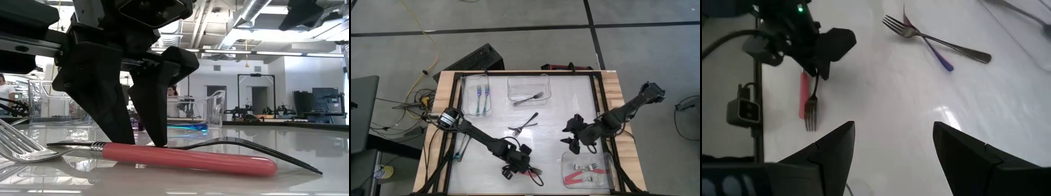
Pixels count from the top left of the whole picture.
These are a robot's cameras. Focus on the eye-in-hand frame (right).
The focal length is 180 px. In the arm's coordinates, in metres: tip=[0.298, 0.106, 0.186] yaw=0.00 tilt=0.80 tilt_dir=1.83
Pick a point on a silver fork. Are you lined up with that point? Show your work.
Silver fork: at (936, 40)
Where the gripper would land if it went straight down: (916, 157)
Offset right in the picture ≈ 0.057 m
Offset up in the picture ≈ 0.214 m
Picture right, in the arm's axes = (cos(yaw), sin(yaw)) = (cos(0.00), sin(0.00)) = (1.000, 0.000)
Picture up, in the arm's axes = (-sin(yaw), cos(yaw)) = (0.000, 1.000)
Move = offset right · picture right + offset up · picture up = 0.057 · (1.000, 0.000) + 0.214 · (0.000, 1.000) = (0.057, 0.214) m
Target = tip + move = (0.298, 0.106) + (0.057, 0.214) = (0.355, 0.320) m
Length of the move = √(0.057² + 0.214²) = 0.221 m
Lined up (within 0.02 m)? 0.221 ≥ 0.02, so no
